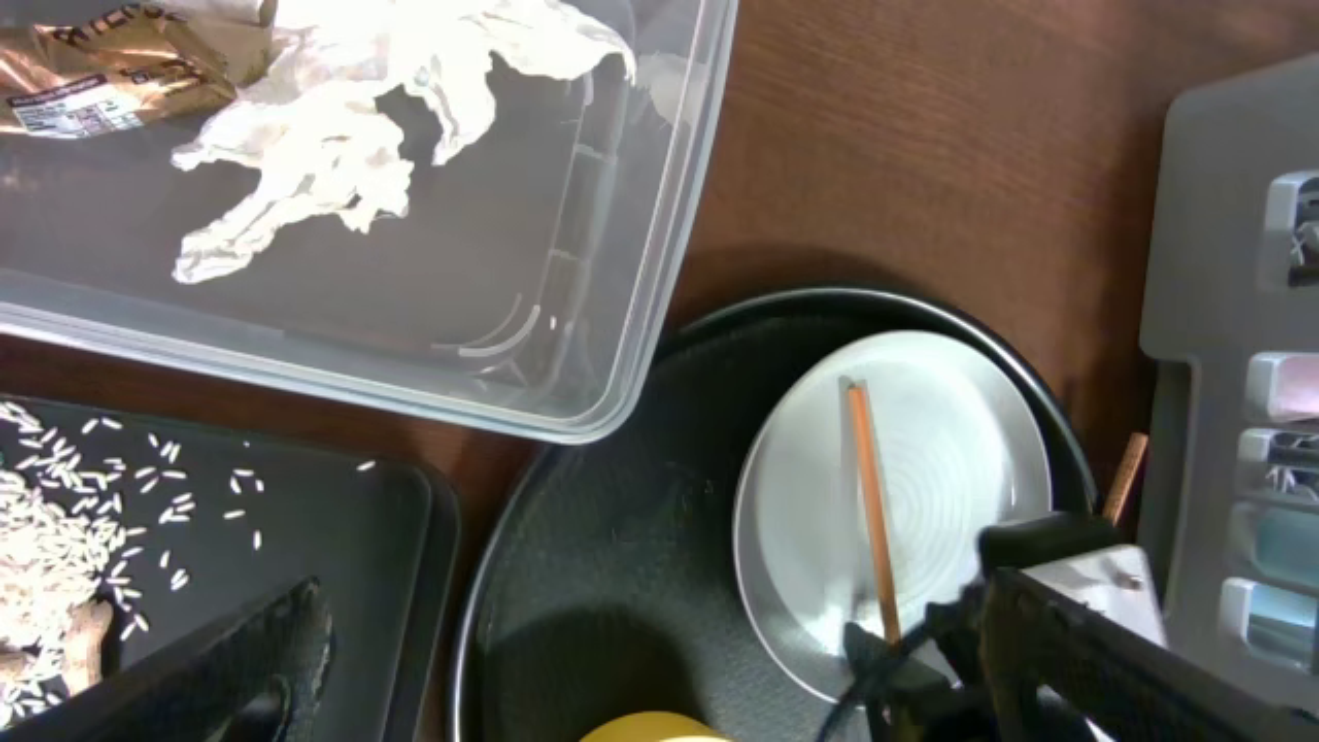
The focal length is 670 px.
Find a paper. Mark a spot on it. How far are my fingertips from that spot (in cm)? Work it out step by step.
Where the fingertips would meet: at (654, 609), depth ~ 9.5 cm
Paper: at (303, 130), depth ~ 22.7 cm
Forward = object depth - fingertip depth = 22.7 - 9.5 = 13.2 cm
Right of the fingertips ~ -12.1 cm
Down from the fingertips ~ -11.6 cm
Straight-line distance = sqrt(forward**2 + right**2 + down**2) = sqrt(13.2**2 + (-12.1)**2 + (-11.6)**2) = 21.3 cm
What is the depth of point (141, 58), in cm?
21.5
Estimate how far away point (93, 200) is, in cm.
23.5
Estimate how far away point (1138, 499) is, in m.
0.405
